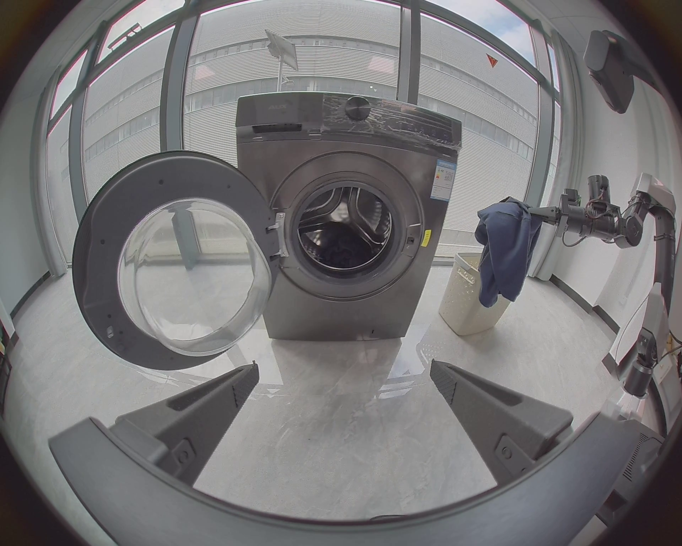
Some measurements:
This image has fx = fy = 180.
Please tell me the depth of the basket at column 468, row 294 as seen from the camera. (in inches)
28.2 inches.
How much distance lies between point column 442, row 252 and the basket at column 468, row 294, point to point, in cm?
88.4 centimetres.
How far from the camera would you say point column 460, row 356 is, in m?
0.694 metres.
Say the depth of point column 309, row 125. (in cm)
34.9 centimetres.
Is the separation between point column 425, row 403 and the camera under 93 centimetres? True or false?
True.
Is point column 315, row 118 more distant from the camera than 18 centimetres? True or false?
True.
